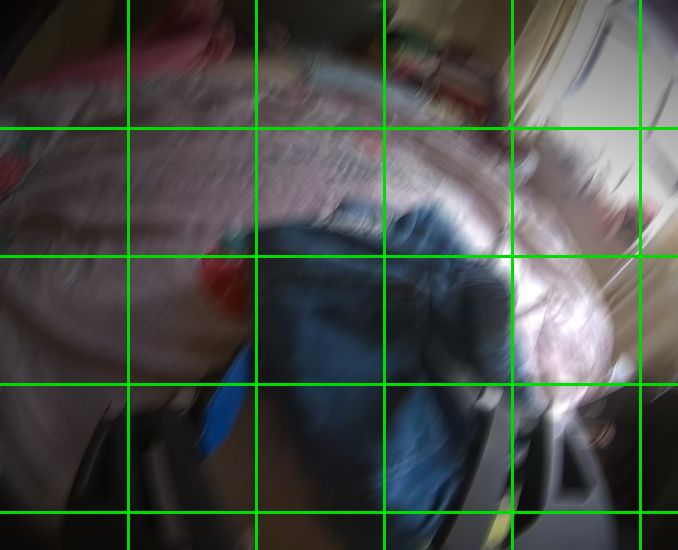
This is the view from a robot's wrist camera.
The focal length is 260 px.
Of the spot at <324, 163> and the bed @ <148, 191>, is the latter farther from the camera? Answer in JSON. {"estimate": false}
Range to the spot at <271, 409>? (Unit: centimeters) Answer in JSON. {"estimate_cm": 12.1}
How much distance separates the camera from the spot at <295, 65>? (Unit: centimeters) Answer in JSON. {"estimate_cm": 76.0}
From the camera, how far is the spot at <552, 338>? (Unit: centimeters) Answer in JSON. {"estimate_cm": 21.9}
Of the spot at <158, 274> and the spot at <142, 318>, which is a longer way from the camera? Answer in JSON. {"estimate": "spot at <158, 274>"}
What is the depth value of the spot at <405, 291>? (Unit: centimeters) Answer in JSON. {"estimate_cm": 12.4}
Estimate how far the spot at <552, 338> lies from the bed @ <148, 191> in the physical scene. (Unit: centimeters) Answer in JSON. {"estimate_cm": 44.7}
